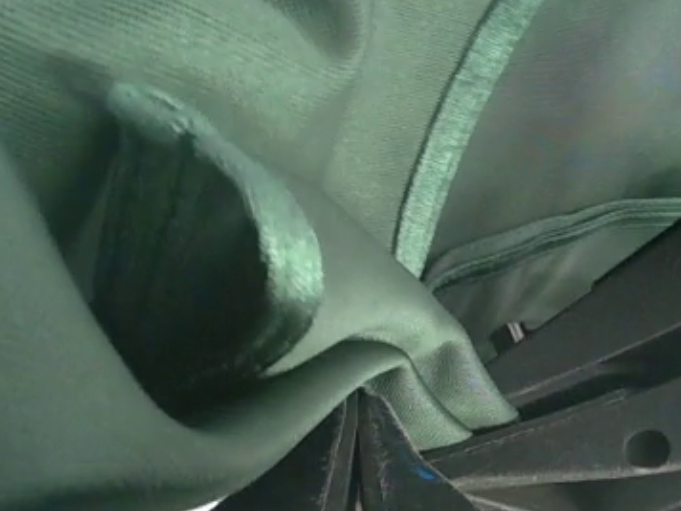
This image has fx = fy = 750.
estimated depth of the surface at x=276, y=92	120 mm
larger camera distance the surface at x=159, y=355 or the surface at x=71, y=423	the surface at x=159, y=355
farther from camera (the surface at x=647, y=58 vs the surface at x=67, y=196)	the surface at x=647, y=58
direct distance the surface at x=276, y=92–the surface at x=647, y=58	143 mm
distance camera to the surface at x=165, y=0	99 mm
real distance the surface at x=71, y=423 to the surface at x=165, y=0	54 mm
